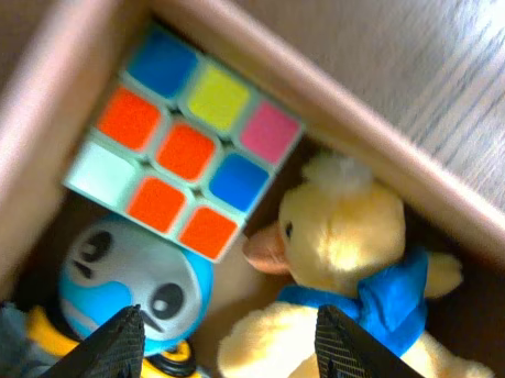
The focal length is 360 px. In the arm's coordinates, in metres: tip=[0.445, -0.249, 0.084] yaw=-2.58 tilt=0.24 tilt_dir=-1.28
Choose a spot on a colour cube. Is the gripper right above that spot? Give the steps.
Colour cube: at (193, 137)
Spot straight below the gripper: (219, 227)
Offset right in the picture ≈ -0.009 m
Offset up in the picture ≈ 0.047 m
Picture right, in the arm's axes = (cos(yaw), sin(yaw)) = (cos(-2.58), sin(-2.58)) = (-0.846, -0.533)
Picture up, in the arm's axes = (-sin(yaw), cos(yaw)) = (0.533, -0.846)
Move = offset right × picture right + offset up × picture up = -0.009 × (-0.846, -0.533) + 0.047 × (0.533, -0.846) = (0.033, -0.035) m
Target = tip + move = (0.445, -0.249) + (0.033, -0.035) = (0.478, -0.284) m
Distance to move = √(0.033² + (-0.035)²) = 0.048 m
Lined up (within 0.02 m)? 0.048 ≥ 0.02, so no
